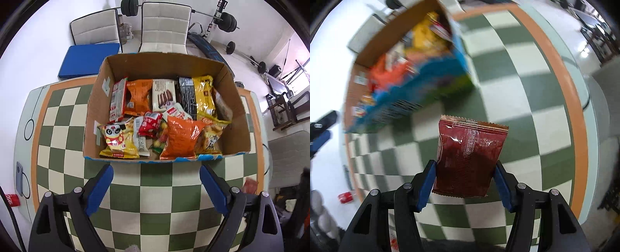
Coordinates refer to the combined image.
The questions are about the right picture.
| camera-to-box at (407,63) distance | 17.8cm. |
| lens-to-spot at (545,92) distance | 17.2cm. |
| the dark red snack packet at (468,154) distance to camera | 10.4cm. |
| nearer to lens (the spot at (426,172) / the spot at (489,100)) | The spot at (426,172). |
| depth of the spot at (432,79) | 15.1cm. |
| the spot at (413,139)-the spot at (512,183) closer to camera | The spot at (512,183). |
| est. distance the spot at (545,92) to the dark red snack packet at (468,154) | 18.3cm. |
